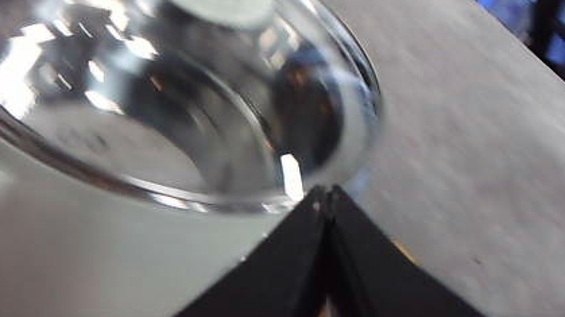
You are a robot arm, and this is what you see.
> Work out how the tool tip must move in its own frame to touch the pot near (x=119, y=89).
left by 5.0 inches, down by 2.6 inches and forward by 9.5 inches
